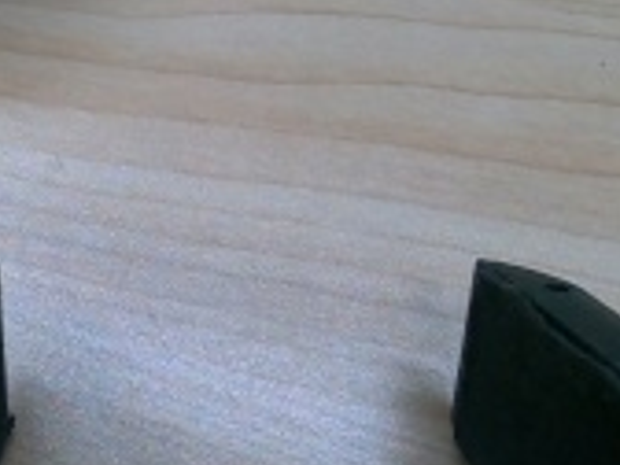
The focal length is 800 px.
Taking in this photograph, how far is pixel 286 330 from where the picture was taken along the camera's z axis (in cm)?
11.4

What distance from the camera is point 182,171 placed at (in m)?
0.126

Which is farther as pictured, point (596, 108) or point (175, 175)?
point (596, 108)

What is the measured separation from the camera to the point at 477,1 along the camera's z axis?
0.157 metres

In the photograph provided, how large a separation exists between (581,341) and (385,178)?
5.8cm

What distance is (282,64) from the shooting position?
0.142 m

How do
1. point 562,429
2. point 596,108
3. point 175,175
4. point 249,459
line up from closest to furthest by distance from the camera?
point 562,429, point 249,459, point 175,175, point 596,108

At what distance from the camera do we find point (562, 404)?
0.257 ft

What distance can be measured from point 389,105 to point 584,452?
7.8cm

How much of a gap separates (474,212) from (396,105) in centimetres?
2.3

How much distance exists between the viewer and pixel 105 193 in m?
0.121

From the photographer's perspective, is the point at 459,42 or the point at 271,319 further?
the point at 459,42

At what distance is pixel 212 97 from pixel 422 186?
0.122 feet

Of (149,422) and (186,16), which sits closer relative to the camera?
(149,422)

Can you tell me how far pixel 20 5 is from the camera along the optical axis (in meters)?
0.140

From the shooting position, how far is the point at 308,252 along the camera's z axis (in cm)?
12.2

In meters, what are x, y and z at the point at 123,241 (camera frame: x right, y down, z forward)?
(-0.028, 0.001, 0.117)

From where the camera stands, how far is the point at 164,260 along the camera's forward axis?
0.117 m

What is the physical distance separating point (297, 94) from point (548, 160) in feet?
0.137

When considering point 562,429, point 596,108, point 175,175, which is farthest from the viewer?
point 596,108

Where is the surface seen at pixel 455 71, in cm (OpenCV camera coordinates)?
(2.4, -2.7, 14.7)

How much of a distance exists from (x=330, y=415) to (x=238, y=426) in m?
0.013

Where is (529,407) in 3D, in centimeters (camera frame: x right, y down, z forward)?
(2.1, 1.8, 8.3)
